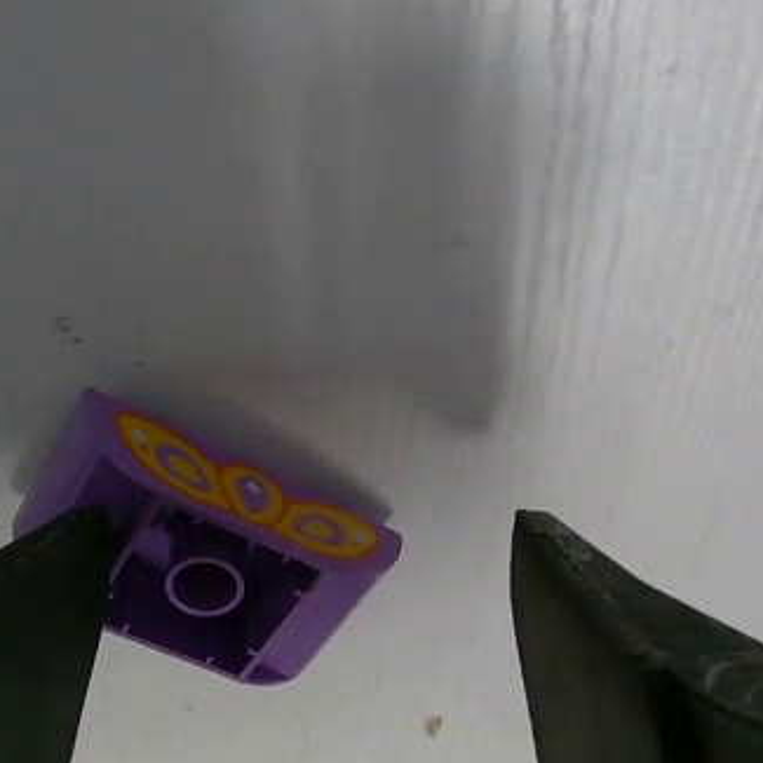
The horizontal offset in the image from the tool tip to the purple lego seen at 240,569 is 1.1 centimetres left.
